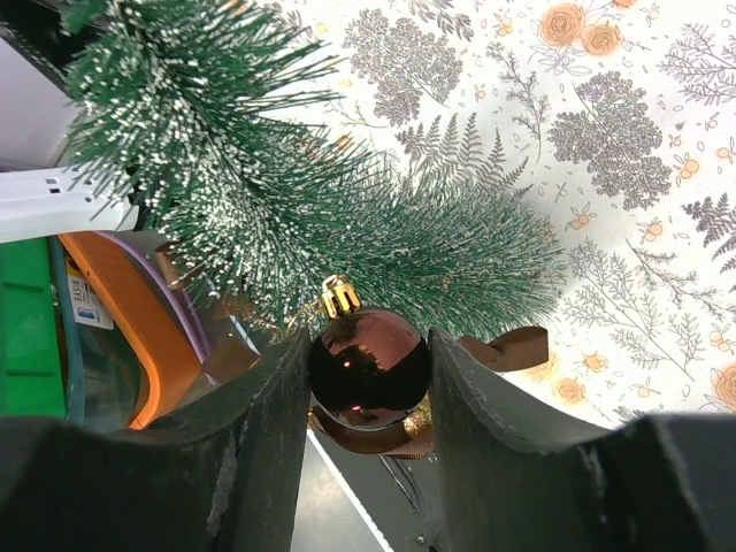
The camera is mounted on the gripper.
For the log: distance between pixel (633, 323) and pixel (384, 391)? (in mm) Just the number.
371
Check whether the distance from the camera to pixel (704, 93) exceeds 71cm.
no
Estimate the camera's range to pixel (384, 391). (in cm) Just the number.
13.0
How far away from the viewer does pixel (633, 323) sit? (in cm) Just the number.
41.4
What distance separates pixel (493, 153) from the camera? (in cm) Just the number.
45.8
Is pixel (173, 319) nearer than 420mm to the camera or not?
no
